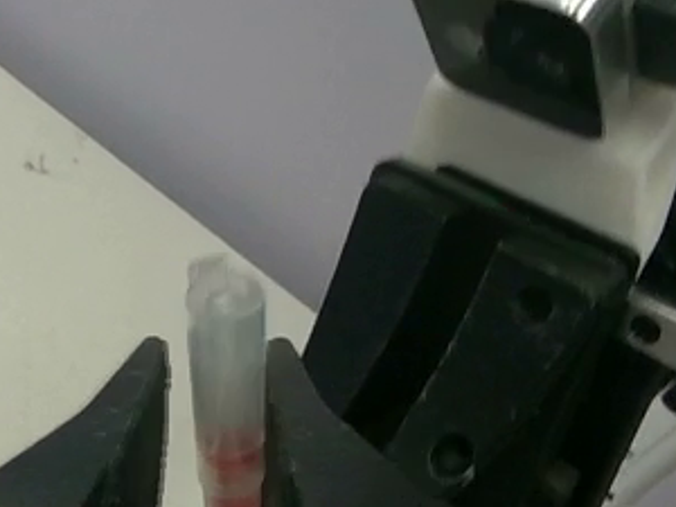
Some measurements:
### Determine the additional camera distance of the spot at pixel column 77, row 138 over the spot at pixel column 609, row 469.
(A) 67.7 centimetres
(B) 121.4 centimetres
(A) 67.7 centimetres

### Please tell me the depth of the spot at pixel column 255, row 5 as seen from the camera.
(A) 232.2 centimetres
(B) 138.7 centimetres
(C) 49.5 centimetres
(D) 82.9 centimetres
(D) 82.9 centimetres

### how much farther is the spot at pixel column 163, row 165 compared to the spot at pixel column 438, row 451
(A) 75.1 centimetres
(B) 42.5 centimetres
(A) 75.1 centimetres

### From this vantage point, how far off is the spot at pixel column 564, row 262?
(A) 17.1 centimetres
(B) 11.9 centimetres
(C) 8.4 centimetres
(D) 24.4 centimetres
(A) 17.1 centimetres

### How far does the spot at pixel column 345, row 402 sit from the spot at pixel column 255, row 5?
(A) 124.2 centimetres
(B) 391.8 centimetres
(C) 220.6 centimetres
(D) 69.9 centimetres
(D) 69.9 centimetres

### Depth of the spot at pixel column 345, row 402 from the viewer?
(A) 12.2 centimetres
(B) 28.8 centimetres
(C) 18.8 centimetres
(C) 18.8 centimetres

